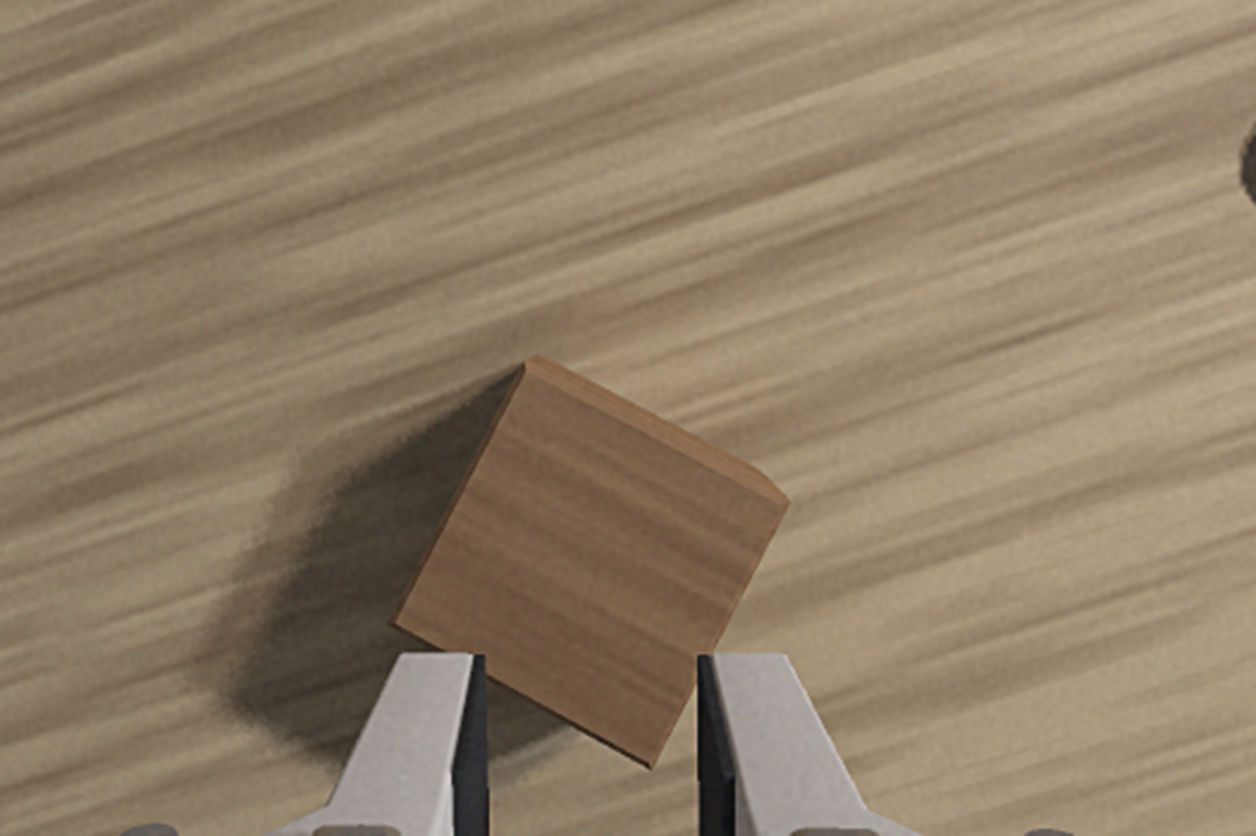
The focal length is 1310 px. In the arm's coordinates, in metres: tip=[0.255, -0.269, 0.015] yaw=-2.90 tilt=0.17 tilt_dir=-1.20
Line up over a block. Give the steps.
Block: pixel (590, 557)
Going straight down, the gripper lands at: (601, 579)
Offset right in the picture ~ -0.002 m
Offset up in the picture ~ 0.004 m
Picture right, in the arm's axes = (cos(yaw), sin(yaw)) = (cos(-2.90), sin(-2.90)) = (-0.971, -0.239)
Picture up, in the arm's axes = (-sin(yaw), cos(yaw)) = (0.239, -0.971)
Move = offset right * picture right + offset up * picture up = -0.002 * (-0.971, -0.239) + 0.004 * (0.239, -0.971) = (0.003, -0.003) m
New position = tip + move = (0.255, -0.269) + (0.003, -0.003) = (0.258, -0.272) m
Distance to move = sqrt(0.003**2 + (-0.003)**2) = 0.004 m
Lined up already (within 0.02 m)? 0.004 < 0.02, so yes
